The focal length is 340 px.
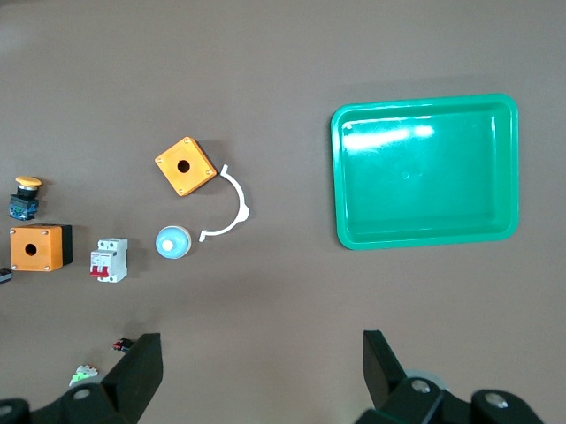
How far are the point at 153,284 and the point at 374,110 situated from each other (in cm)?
53.4

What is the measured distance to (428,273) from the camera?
66.0 centimetres

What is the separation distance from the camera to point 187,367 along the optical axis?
2.257 ft

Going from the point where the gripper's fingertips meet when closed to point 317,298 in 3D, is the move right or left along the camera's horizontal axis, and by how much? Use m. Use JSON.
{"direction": "right", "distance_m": 0.075}

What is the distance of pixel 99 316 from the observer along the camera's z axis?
0.68 metres

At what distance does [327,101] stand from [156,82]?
1.052 ft

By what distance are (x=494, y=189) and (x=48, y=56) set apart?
2.864 ft

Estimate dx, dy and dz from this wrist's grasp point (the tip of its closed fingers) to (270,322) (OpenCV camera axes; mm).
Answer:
(-19, 157, 512)

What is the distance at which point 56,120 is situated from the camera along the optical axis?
0.64m

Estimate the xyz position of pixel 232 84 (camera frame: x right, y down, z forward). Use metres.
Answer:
(-0.098, -0.239, 0.631)

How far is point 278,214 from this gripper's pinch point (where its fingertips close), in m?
0.49

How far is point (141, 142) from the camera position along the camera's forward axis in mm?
645

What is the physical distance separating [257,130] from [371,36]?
268 mm

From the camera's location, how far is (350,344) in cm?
67.8

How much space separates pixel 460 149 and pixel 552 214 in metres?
0.22

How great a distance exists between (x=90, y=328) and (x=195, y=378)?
0.765 ft

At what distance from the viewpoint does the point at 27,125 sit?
2.115ft

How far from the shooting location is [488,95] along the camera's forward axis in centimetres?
60.2

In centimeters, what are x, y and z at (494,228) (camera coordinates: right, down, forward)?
(39.1, 2.8, 63.4)

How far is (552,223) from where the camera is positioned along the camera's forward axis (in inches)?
25.46

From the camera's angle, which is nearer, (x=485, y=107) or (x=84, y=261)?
(x=485, y=107)

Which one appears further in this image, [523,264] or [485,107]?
[523,264]

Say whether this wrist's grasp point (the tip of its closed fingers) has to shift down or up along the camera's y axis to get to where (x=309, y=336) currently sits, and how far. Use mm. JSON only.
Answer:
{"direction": "down", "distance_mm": 184}

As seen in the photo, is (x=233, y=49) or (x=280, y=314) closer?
(x=233, y=49)

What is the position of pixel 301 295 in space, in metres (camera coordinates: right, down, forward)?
(0.031, 0.161, 0.669)
